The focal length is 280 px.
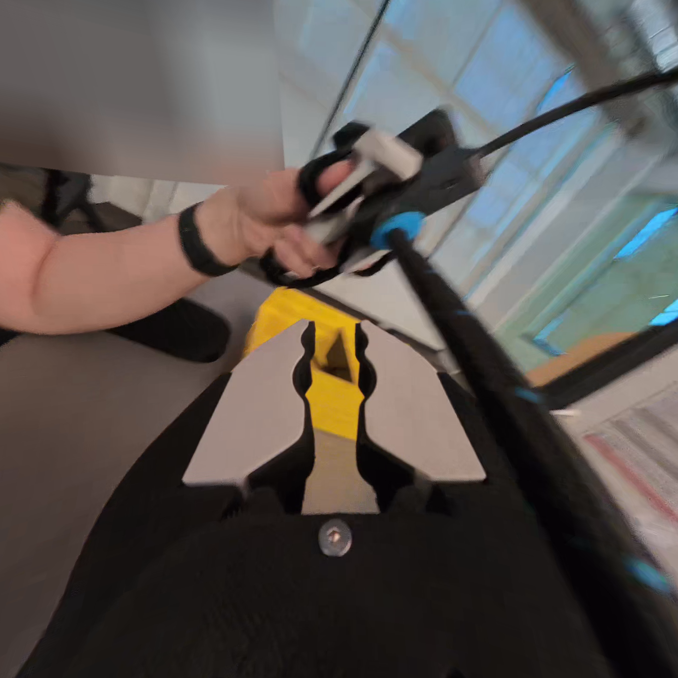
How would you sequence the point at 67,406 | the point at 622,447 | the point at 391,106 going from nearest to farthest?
the point at 67,406 → the point at 622,447 → the point at 391,106

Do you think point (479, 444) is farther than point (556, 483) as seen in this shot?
Yes

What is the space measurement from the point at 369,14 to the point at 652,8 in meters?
1.745

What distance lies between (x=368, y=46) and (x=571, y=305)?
3.746 metres

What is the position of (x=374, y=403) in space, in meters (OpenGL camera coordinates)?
(0.010, -0.019, -0.083)

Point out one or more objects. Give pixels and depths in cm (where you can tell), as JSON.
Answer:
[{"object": "switch", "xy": [451, 165], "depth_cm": 12.4}, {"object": "yellow bin", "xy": [330, 403], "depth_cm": 37.7}, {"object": "thick black braided cable", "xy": [458, 311]}]

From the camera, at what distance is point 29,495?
0.206 m

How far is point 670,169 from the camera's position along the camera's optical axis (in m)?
2.427

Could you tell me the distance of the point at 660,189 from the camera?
244.1 cm

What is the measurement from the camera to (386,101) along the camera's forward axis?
94.11 inches

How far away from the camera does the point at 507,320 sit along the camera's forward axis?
3445 mm

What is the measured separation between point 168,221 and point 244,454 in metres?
0.279

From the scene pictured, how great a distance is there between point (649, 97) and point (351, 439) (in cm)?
334.7

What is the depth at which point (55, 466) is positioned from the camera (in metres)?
0.226

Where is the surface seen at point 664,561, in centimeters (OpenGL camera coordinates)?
(27.8, -19.0, -24.3)

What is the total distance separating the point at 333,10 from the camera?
6.792 ft

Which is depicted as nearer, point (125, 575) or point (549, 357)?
point (125, 575)

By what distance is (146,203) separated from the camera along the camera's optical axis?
7.447 feet
